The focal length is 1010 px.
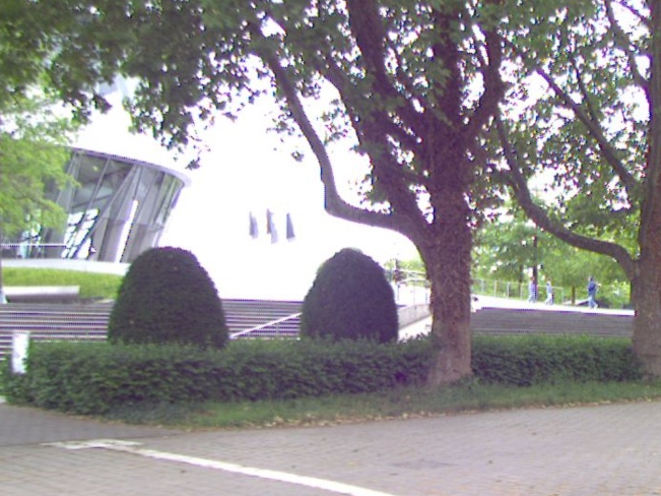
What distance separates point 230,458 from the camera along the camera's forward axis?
31.9 ft

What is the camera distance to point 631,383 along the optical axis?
21834 mm

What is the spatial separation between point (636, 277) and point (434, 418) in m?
10.8

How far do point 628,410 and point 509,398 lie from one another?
6.94 ft

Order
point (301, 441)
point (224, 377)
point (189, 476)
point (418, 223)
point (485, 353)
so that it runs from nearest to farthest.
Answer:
point (189, 476) < point (301, 441) < point (224, 377) < point (418, 223) < point (485, 353)

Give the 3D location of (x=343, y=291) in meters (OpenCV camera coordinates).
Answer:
(0.27, 0.80, 19.25)

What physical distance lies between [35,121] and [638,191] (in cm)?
2384

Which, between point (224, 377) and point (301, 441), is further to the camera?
point (224, 377)

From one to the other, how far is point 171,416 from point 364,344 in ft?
16.8

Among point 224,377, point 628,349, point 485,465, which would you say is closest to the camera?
point 485,465

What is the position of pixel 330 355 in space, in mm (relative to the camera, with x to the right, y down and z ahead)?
(9, 1773, 17280)

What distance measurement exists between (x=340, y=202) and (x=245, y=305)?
15.1 meters

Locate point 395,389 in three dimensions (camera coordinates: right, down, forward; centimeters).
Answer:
(113, 238, 1736)

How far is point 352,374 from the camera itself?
1766 centimetres

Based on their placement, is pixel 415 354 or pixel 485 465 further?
pixel 415 354

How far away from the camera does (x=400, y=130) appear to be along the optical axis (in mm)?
19164

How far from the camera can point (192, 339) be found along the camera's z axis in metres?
16.4

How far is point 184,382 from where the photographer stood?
15242mm

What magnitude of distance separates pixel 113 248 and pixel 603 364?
60.4 meters

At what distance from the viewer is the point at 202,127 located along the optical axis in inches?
932

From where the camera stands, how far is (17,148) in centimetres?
3429

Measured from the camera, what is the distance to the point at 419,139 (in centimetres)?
1900
